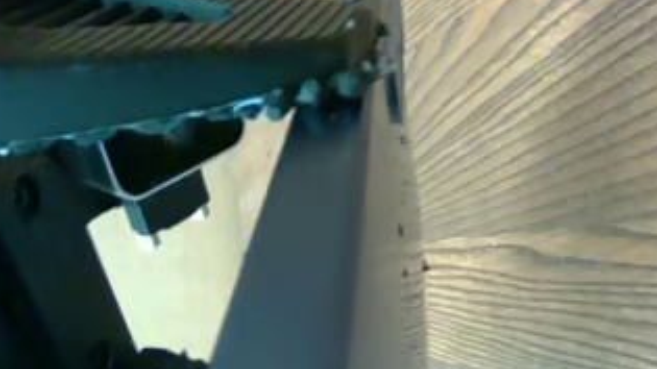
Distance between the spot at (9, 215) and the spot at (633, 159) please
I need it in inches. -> Approximately 8.4in.
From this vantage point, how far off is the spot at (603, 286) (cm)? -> Maybe 26.7cm.
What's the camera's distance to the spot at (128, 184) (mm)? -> Its depth is about 168mm.
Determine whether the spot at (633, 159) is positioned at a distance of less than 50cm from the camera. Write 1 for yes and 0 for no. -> 1
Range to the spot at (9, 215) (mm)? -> Close to 126mm.
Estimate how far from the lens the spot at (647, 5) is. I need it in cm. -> About 24.2cm.
